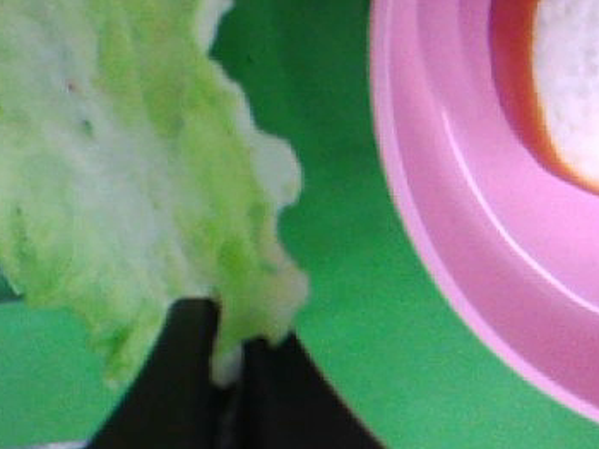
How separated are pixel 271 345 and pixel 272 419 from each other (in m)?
0.02

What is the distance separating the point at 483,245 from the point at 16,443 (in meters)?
0.13

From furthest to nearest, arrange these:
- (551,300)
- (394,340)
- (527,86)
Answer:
(394,340) > (551,300) > (527,86)

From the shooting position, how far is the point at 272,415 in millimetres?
88

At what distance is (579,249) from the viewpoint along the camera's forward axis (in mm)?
192

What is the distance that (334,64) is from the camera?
176 millimetres

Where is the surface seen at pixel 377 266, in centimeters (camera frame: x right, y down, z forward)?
(1.8, 1.0, 20.4)

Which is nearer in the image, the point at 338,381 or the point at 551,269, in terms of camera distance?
the point at 551,269

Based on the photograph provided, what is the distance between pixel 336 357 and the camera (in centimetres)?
21.6

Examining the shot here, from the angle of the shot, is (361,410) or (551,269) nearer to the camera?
(551,269)

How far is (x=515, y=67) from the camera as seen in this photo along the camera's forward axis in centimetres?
16.1

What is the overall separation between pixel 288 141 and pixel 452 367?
0.08 metres

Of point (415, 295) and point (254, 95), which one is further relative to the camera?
point (415, 295)

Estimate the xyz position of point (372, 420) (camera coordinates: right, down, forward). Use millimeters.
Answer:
(18, 50, 228)

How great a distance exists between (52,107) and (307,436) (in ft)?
0.30

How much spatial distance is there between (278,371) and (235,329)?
0.040 feet

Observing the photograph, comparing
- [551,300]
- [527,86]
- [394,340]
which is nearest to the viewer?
[527,86]

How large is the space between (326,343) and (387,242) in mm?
32

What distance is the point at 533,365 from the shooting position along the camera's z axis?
0.594 feet

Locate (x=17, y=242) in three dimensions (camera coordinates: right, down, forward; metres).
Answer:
(-0.059, 0.004, 0.174)

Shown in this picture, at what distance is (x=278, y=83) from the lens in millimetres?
177

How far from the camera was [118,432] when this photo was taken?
3.30 inches

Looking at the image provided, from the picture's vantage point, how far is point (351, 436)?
0.09 m
